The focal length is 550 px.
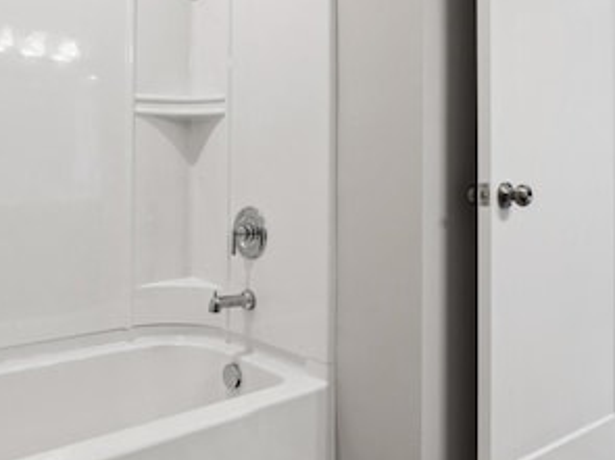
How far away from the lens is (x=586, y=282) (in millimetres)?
1768

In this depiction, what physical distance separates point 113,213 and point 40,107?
453 millimetres

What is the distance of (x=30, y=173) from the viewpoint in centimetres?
172

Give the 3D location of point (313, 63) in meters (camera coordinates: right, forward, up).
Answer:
(0.01, 1.69, 0.52)

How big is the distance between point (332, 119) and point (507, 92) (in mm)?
479

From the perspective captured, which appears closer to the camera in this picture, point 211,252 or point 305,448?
point 305,448

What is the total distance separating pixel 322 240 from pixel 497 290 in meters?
0.50

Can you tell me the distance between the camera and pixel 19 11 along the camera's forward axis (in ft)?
5.46

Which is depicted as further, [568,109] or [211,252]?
[211,252]

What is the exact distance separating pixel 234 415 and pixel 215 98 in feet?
3.81

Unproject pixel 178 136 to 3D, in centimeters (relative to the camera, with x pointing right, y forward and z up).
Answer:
(-52, 212, 38)

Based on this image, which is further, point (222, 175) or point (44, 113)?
point (222, 175)

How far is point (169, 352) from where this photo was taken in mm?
2036

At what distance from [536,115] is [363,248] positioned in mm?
583

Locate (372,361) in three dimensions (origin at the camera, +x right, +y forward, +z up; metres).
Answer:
(0.17, 1.60, -0.36)

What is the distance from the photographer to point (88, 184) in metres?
1.87

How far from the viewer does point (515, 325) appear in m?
1.52

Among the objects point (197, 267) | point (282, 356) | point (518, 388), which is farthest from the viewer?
point (197, 267)

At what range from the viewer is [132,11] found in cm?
194

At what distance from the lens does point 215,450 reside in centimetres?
139

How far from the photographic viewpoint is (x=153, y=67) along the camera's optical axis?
202 centimetres

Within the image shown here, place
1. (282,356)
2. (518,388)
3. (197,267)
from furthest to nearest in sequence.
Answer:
(197,267), (282,356), (518,388)

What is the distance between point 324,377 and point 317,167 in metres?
0.63
